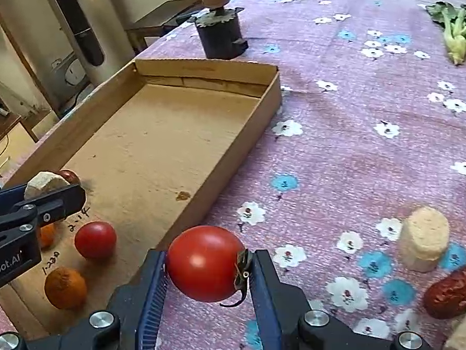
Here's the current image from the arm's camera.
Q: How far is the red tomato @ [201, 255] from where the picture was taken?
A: ~4.3 inches
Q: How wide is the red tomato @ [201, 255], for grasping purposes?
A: ~1.0 inches
